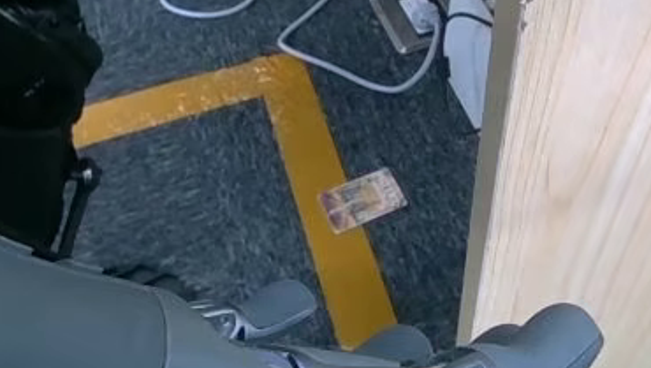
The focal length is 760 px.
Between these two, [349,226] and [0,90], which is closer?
[0,90]

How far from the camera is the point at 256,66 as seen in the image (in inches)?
37.13

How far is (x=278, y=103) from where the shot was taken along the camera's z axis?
2.997 ft

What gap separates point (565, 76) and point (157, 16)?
33.57 inches

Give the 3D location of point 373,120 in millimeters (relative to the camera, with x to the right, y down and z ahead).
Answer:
(59, -76, 899)

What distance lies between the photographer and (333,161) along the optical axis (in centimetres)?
87.3

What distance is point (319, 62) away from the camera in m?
0.94

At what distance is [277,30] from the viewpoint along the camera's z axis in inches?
38.23

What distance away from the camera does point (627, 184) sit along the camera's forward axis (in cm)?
26.9

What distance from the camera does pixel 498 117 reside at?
0.22 m

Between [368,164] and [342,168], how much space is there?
3.0 centimetres

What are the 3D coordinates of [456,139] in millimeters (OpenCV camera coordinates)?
(155, -52, 882)

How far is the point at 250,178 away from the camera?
86.3 centimetres

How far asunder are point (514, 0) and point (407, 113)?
72.4cm

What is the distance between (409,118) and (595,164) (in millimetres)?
651

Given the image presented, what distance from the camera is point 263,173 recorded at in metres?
0.87

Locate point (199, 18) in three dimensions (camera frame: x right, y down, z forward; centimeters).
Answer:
(-16.0, -21.5, 98.6)

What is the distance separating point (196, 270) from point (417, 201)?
249 mm

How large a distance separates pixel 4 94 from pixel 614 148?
13.24 inches

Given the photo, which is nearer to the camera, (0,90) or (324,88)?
(0,90)

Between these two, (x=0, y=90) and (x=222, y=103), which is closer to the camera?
(x=0, y=90)
